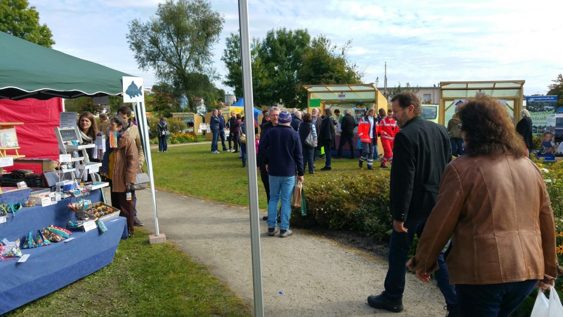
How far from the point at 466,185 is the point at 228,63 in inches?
1975

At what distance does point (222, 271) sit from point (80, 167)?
101 inches

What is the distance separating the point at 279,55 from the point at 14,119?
143 feet

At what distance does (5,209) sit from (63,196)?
0.80 m

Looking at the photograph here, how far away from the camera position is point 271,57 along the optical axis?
53483 mm

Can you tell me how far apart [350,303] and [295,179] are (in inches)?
96.1

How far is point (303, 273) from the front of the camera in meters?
4.95

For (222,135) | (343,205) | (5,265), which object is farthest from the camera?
(222,135)

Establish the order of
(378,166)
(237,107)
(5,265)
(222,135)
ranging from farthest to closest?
(237,107)
(222,135)
(378,166)
(5,265)

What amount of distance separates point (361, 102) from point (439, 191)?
1527 cm

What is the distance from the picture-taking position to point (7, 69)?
496 cm

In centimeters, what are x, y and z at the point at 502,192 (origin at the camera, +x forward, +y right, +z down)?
(218, 115, 18)

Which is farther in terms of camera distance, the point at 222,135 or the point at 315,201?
the point at 222,135

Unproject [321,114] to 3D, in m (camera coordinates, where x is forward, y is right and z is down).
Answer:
(16.22, 1.55, -1.73)

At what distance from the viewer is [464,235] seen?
2.29 m

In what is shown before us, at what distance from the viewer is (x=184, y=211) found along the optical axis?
825cm

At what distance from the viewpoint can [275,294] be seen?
4.42 m

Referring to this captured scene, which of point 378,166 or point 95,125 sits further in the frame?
point 378,166

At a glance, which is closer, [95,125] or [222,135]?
[95,125]

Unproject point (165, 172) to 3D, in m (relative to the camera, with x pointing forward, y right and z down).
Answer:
(13.88, -3.92, 0.47)

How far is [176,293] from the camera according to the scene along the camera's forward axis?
444cm

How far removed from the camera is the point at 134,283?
4719 millimetres

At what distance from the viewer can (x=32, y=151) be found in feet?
39.3
